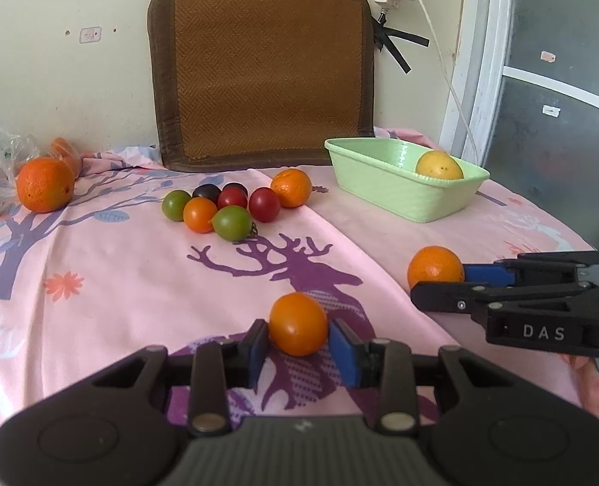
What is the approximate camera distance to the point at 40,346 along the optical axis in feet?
0.43

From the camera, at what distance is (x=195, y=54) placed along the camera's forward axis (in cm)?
40.4

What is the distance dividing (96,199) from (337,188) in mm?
286

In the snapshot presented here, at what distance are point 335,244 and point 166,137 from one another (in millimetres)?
347

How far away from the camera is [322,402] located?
5.39 inches

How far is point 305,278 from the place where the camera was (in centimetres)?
21.8

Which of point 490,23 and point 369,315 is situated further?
point 490,23

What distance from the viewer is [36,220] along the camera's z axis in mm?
251

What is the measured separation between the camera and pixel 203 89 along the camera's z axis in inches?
17.18

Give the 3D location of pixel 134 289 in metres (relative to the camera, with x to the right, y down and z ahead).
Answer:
(-0.108, 0.030, 0.188)

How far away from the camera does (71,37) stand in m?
0.30

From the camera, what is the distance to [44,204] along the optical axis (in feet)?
0.84

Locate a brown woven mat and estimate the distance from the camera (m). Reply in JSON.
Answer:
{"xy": [261, 73], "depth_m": 0.459}

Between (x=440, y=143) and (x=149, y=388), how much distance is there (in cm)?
82.1

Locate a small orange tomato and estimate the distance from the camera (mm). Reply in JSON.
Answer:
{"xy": [297, 329], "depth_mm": 145}

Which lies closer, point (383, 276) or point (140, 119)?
point (383, 276)

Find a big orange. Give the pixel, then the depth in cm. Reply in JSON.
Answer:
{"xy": [44, 185], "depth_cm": 24.8}

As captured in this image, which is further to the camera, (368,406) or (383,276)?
(383,276)

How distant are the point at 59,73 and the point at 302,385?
0.52 metres

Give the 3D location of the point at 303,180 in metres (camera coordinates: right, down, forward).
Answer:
(0.004, -0.060, 0.305)
